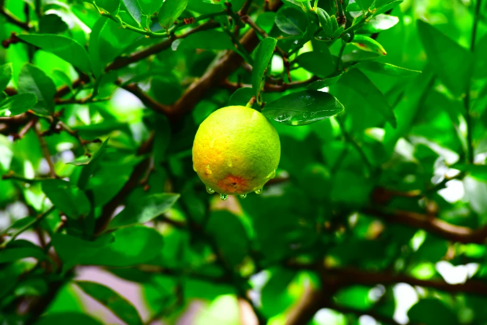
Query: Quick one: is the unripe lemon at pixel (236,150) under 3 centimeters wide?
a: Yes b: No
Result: b: No
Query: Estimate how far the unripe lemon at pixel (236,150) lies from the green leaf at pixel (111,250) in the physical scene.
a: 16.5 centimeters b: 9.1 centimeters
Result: a: 16.5 centimeters
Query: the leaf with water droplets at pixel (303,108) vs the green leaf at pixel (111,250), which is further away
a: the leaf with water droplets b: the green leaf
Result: b: the green leaf
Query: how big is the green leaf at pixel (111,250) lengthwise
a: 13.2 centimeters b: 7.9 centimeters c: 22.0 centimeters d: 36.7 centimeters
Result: b: 7.9 centimeters
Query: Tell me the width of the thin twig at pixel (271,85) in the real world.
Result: 0.5 centimeters
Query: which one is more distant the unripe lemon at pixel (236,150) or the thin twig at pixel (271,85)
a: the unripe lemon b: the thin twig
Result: b: the thin twig
